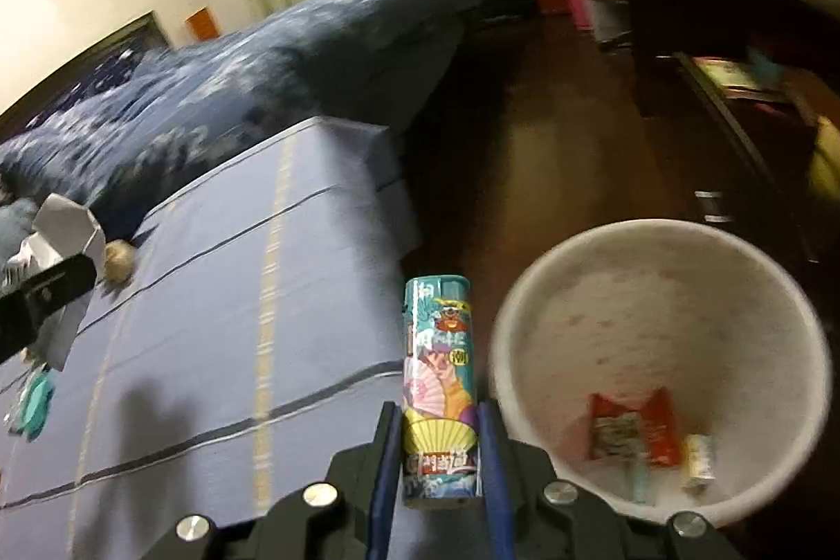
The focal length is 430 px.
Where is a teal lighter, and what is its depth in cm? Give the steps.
Location: (439, 386)
Edges: (403, 390), (474, 390)
Span in the image = 474 - 403 = 71 px
Actual span ≈ 2.2 cm
Depth = focal length × actual span / span in the image = 430 × 2.2 / 71 = 13.3 cm
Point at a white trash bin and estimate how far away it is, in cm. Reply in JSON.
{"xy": [780, 289], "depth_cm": 22.6}
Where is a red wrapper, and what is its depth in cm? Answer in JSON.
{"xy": [628, 428], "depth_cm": 41.1}
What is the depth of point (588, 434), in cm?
42.7
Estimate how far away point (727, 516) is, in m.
0.155
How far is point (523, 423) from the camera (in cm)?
22.3
